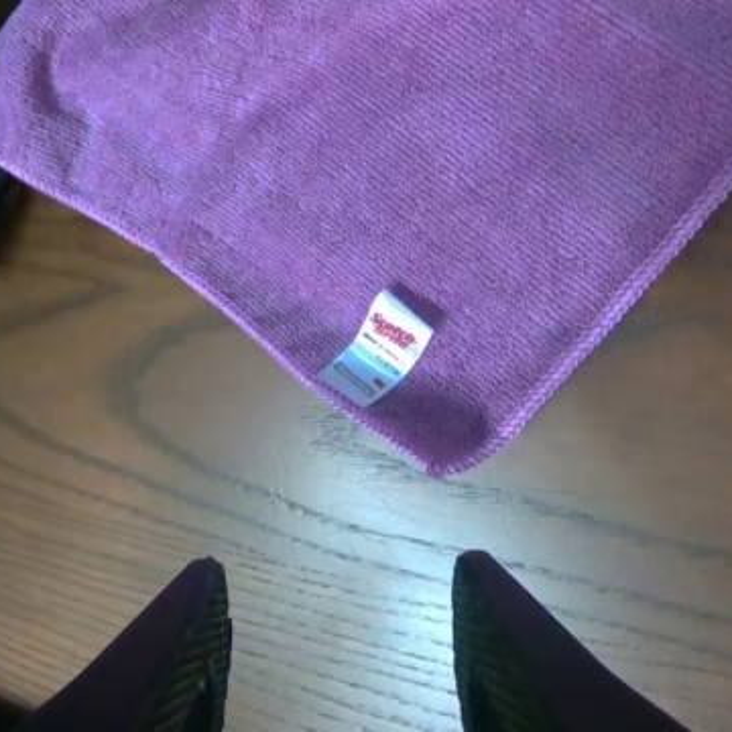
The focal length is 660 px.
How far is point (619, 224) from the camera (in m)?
0.181
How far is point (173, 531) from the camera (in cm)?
25.9
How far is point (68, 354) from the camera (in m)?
0.273
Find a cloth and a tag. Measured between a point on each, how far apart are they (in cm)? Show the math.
Cloth: pixel (470, 155), depth ≈ 19.6 cm
Tag: pixel (367, 369), depth ≈ 21.1 cm
Offset across the image ≈ 7.0 cm
Depth offset = 21.1 − 19.6 = 1.5 cm
Straight-line distance = √(offset across the image² + depth offset²) = √(7.0² + 1.5²) = 7.2 cm
